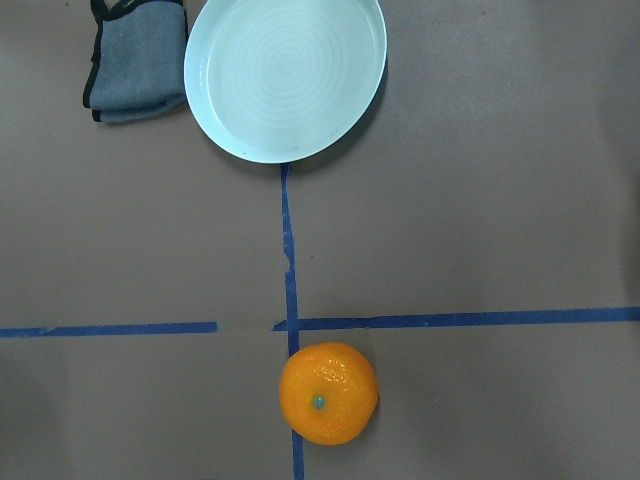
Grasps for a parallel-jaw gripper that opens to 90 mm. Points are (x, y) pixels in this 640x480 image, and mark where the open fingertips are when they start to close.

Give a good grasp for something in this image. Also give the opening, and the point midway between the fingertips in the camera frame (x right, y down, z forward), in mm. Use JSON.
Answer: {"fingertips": [[293, 344], [370, 435]], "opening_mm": 90, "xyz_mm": [7, 117, 360]}

